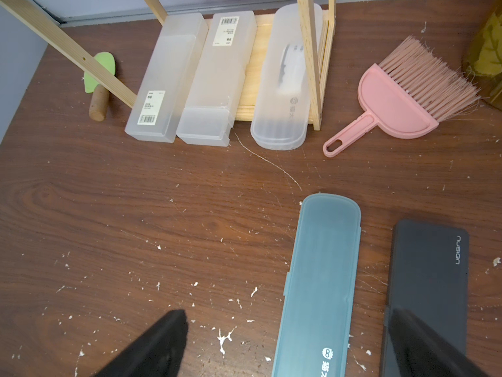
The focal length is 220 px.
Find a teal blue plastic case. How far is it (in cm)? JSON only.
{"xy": [312, 345], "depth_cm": 24.0}
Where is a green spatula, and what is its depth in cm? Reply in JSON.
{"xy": [98, 108], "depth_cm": 41.1}
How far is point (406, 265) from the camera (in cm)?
23.8
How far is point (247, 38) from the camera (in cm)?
35.5
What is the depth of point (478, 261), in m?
0.244
